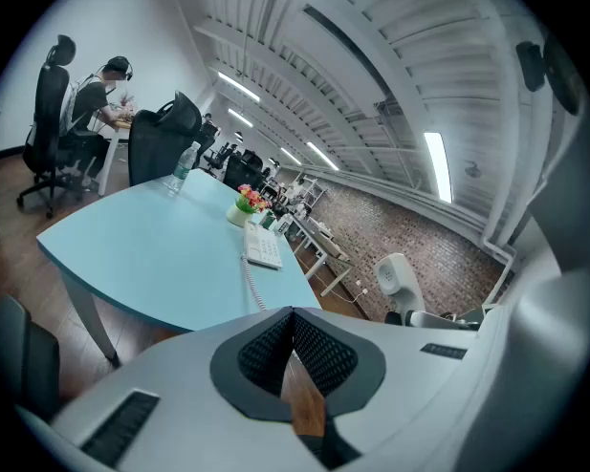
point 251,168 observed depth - 147.6 centimetres
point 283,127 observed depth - 423.4 centimetres
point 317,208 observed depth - 500.0 centimetres
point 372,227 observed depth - 324.1 centimetres
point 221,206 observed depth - 70.3 centimetres
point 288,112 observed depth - 330.9 centimetres
